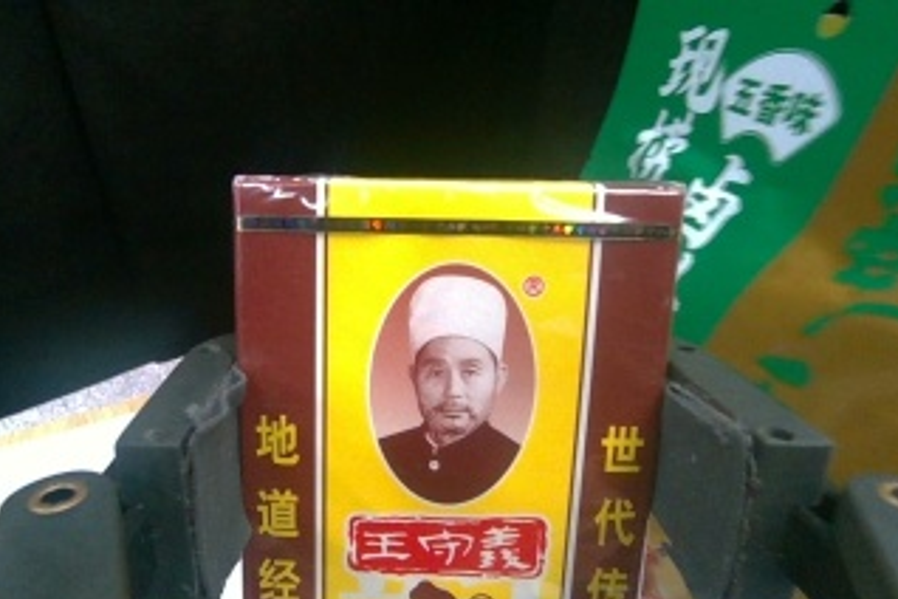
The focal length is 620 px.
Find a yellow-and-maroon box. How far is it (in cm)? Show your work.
Pixel: (456, 303)
Endpoints: (245, 425), (657, 433)
Span in the image = √((657 - 245)² + (433 - 425)²) = 412 px
True span ≈ 5.7 cm
Distance = focal length × true span / span in the image = 620 × 5.7 / 412 = 8.6 cm
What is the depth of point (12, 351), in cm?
105.8
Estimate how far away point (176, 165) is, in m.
1.021
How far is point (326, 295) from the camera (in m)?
0.082
